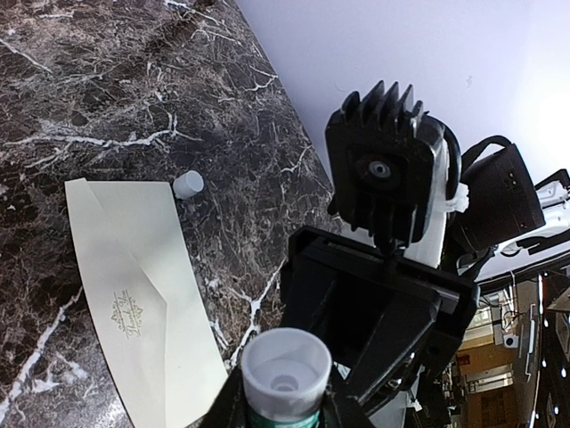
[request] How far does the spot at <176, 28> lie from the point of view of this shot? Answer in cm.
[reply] Looks like 37.9 cm.
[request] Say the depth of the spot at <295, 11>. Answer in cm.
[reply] It's roughly 63.6 cm from the lens.
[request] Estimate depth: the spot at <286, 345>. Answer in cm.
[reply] Close to 7.9 cm.
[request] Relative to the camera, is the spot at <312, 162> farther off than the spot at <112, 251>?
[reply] yes
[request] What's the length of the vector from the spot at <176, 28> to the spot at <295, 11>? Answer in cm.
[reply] Somewhere around 39.0 cm.
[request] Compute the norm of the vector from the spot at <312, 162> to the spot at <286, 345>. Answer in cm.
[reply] Roughly 57.7 cm in a straight line.
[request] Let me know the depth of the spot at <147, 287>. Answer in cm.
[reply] About 23.6 cm from the camera.
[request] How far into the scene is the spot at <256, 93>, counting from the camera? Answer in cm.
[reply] Somewhere near 52.0 cm.
